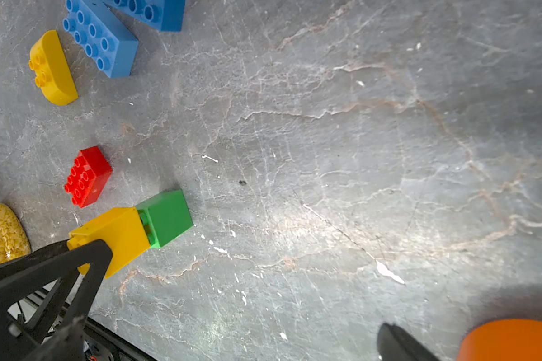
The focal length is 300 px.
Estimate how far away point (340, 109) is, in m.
0.164
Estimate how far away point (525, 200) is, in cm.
13.1
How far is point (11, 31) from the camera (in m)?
0.354
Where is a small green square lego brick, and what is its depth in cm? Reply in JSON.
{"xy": [164, 212], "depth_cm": 24.1}
